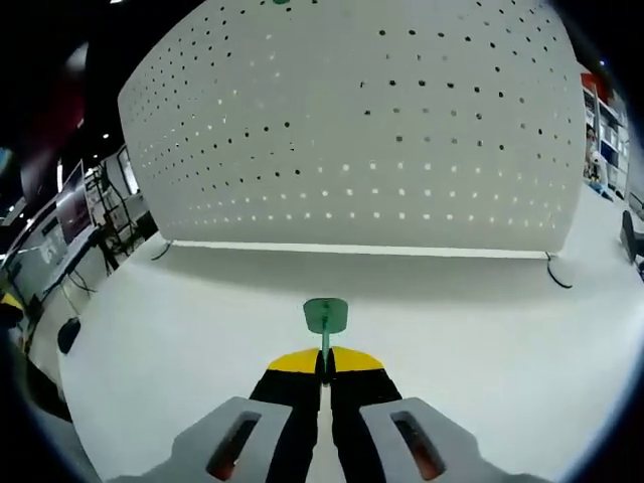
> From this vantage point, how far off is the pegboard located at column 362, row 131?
approx. 6.6 inches
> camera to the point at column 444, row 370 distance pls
approx. 4.6 inches
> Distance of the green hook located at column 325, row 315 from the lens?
approx. 4.9 inches
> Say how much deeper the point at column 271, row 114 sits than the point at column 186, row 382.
approx. 1.7 inches
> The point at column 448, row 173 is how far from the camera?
approx. 6.5 inches
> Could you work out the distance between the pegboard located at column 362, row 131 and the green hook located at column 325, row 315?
approx. 6.1 inches
